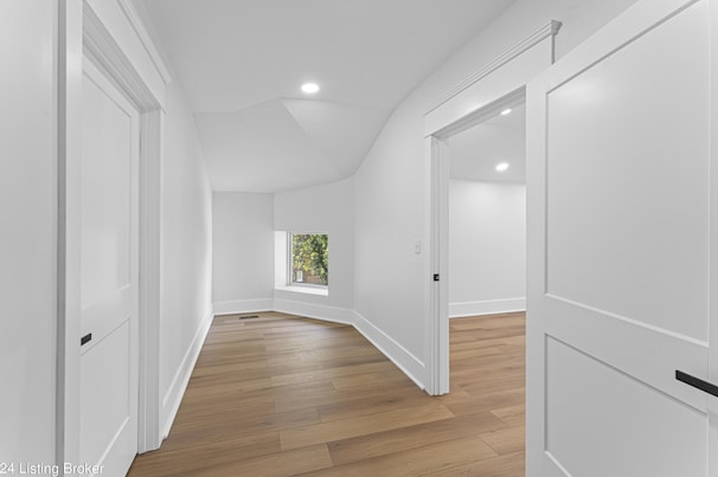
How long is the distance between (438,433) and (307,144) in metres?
2.88

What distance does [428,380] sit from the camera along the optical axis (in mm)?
2454

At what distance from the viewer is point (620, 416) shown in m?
1.10

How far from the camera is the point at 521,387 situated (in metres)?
2.57

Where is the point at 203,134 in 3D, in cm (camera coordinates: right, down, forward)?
(-159, -106, 329)

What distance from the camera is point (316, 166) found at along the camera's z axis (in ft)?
13.1

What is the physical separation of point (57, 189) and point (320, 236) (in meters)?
4.12

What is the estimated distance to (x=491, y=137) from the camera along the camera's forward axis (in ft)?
13.1

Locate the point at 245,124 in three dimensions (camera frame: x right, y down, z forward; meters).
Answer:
(-1.12, -1.12, 3.21)

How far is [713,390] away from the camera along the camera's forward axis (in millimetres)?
817

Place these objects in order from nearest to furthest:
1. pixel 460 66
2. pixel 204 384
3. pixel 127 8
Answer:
pixel 127 8
pixel 460 66
pixel 204 384

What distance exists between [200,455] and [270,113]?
2.67 m

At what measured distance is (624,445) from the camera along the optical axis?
3.55ft

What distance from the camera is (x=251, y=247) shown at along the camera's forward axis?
486 centimetres

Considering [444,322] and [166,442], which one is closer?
[166,442]

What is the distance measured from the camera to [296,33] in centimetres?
190

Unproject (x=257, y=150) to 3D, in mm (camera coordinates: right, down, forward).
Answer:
(-1137, -981, 3633)

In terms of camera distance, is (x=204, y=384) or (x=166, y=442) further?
(x=204, y=384)

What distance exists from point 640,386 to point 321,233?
162 inches

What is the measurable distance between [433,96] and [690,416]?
217 cm

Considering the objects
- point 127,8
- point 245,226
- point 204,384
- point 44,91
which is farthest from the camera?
point 245,226

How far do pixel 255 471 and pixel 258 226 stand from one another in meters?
3.69

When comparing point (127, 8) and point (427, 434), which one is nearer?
point (127, 8)
